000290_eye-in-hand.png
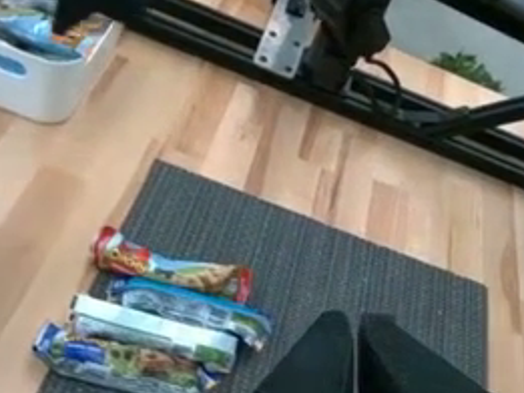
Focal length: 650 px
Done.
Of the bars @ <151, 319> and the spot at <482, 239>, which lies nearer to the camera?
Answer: the bars @ <151, 319>
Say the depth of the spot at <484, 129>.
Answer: approx. 77.4 centimeters
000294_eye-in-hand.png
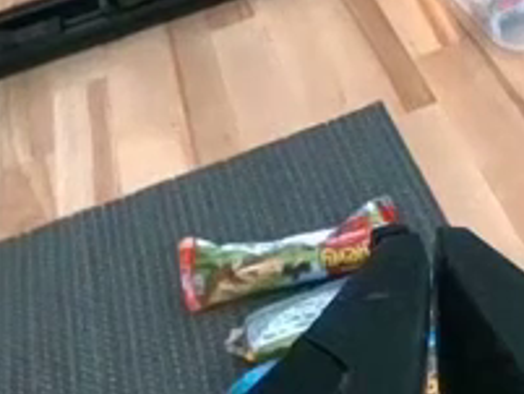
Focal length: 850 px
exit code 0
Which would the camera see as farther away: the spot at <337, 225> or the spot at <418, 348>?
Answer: the spot at <337, 225>
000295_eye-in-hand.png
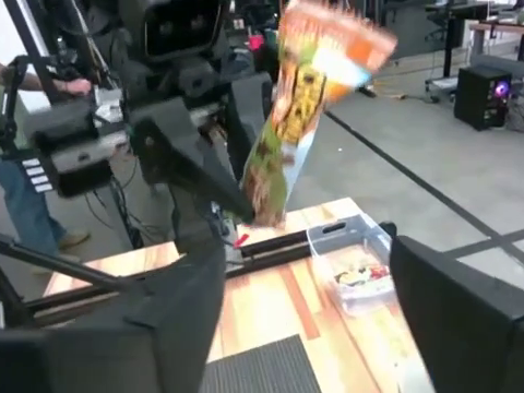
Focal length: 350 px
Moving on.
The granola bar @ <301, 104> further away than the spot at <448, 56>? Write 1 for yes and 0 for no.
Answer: 0
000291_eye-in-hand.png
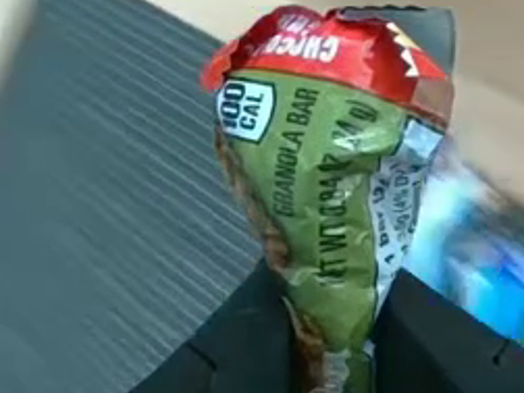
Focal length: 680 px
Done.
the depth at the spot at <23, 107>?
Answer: approx. 41.1 centimeters
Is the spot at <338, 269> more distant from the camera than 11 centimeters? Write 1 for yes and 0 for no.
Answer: 0
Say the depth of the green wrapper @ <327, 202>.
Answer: approx. 7.7 centimeters
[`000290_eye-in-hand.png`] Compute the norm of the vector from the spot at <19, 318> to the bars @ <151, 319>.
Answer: approx. 9.9 centimeters
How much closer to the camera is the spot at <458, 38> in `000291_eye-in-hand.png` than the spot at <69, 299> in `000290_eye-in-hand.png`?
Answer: 23.0 centimeters
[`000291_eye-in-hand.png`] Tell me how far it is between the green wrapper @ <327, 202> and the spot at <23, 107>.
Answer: approx. 37.0 centimeters
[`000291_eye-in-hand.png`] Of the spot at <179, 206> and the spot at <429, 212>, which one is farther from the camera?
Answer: the spot at <179, 206>
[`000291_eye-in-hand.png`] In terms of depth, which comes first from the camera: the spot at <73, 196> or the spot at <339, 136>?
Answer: the spot at <339, 136>
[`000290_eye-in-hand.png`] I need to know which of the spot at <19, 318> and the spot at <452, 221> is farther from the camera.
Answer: the spot at <452, 221>
